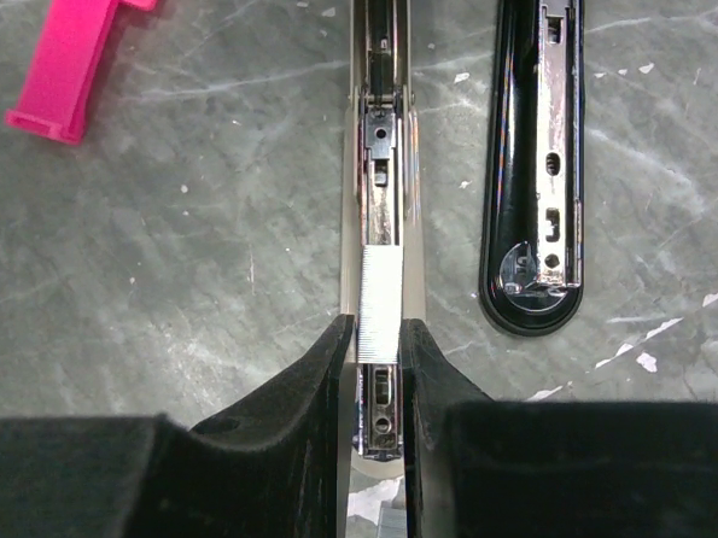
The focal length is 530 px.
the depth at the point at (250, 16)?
Its depth is about 24.1 centimetres.
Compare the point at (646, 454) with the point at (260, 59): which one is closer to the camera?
The nearer one is the point at (646, 454).
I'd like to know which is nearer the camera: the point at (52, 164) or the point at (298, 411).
Pretty sure it's the point at (298, 411).
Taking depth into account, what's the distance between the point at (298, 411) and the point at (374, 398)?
I'd say 10.8 centimetres.
